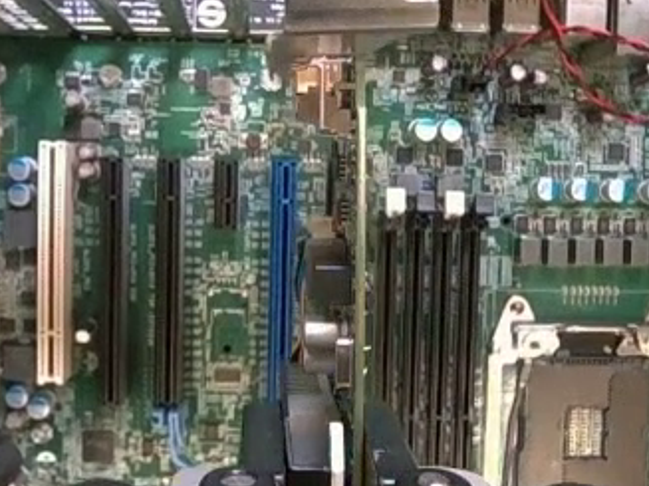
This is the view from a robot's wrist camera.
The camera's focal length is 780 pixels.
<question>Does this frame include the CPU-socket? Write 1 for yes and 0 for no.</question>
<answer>1</answer>
